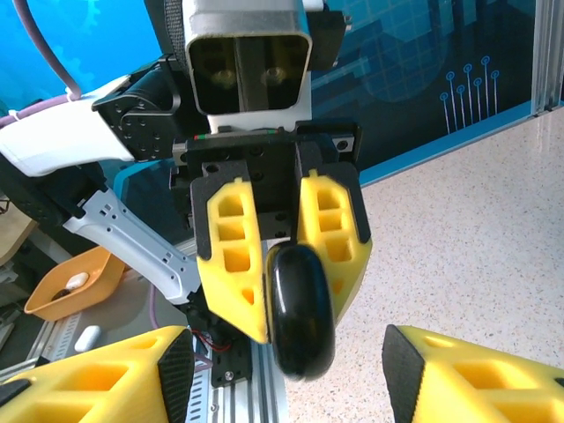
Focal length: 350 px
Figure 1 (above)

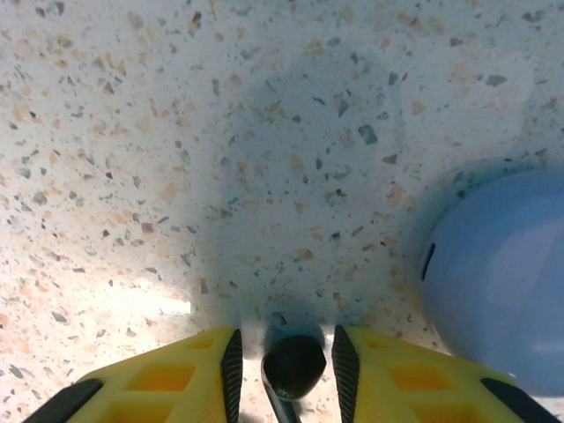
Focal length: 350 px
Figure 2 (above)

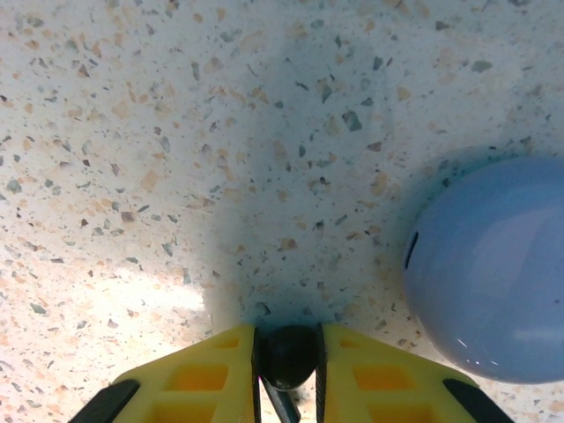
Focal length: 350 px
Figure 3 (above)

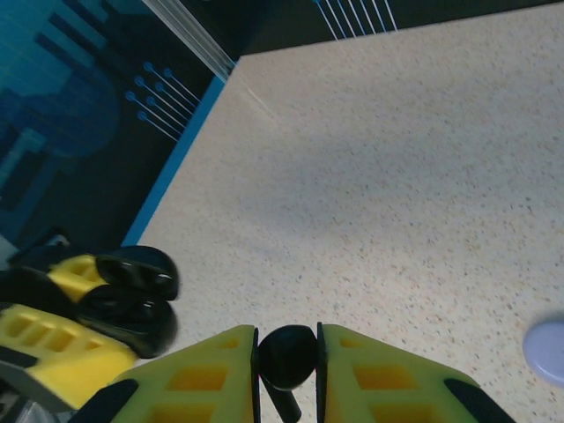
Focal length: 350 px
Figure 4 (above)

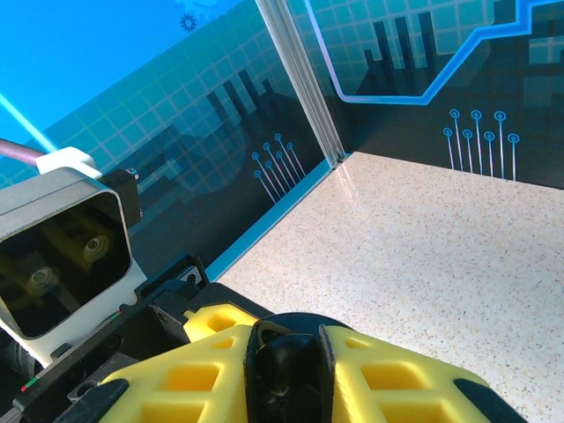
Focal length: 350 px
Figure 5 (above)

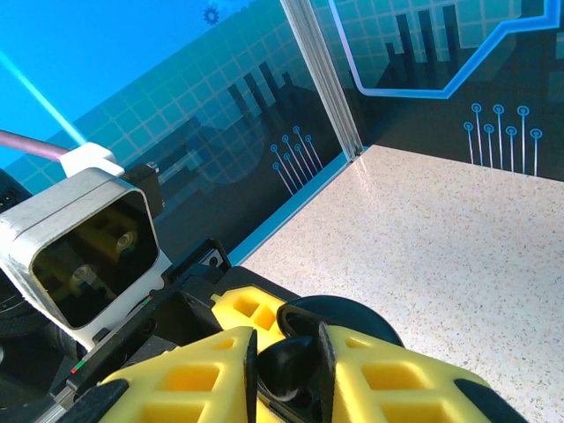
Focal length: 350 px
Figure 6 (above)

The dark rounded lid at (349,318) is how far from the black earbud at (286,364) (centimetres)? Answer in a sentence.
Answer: The black earbud at (286,364) and the dark rounded lid at (349,318) sit about 3.1 cm from each other.
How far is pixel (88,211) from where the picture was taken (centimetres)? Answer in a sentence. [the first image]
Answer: The estimated depth of pixel (88,211) from the camera is 42.7 cm.
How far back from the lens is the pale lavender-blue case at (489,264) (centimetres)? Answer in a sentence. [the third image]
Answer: Looking through the camera, the pale lavender-blue case at (489,264) is about 6.5 cm away.
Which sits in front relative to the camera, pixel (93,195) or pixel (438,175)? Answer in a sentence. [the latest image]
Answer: Between pixel (93,195) and pixel (438,175), the one closer to the camera is pixel (93,195).
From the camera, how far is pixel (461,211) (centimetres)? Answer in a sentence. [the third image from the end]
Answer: The depth of pixel (461,211) is 35.8 cm.
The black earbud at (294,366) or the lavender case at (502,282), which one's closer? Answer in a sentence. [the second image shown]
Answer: Comparing how far the lavender case at (502,282) and the black earbud at (294,366) are from the camera, the nearer is the lavender case.
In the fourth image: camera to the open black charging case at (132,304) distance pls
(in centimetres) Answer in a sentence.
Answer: As far as I can tell, the open black charging case at (132,304) is 15.7 cm from the camera.
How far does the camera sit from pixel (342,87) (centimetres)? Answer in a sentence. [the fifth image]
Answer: Pixel (342,87) sits 76.0 cm from the camera.
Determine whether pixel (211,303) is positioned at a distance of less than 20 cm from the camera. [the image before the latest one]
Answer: yes
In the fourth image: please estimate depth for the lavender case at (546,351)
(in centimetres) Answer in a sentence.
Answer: The camera depth at the lavender case at (546,351) is 25.9 cm.
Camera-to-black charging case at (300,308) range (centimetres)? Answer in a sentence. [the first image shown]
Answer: From where the picture was taken, the black charging case at (300,308) is about 10.9 cm away.
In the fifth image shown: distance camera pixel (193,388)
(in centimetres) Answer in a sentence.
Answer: From the lens, pixel (193,388) is about 7.1 cm away.
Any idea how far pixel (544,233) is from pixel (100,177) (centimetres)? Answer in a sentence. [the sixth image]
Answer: The Euclidean distance from pixel (544,233) to pixel (100,177) measures 59.5 cm.
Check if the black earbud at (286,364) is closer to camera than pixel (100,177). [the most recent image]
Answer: yes
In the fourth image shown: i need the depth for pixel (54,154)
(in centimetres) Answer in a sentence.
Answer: The camera sees pixel (54,154) at a depth of 62.2 cm.
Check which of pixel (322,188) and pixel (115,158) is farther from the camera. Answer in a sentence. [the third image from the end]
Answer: Between pixel (322,188) and pixel (115,158), the greater distance from the camera belongs to pixel (115,158).
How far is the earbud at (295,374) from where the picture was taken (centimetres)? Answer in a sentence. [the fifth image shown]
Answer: The earbud at (295,374) lies at roughly 8.4 cm from the camera.
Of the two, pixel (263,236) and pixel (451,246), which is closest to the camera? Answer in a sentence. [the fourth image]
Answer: Weighing pixel (263,236) against pixel (451,246) for camera distance, the nearer is pixel (451,246).
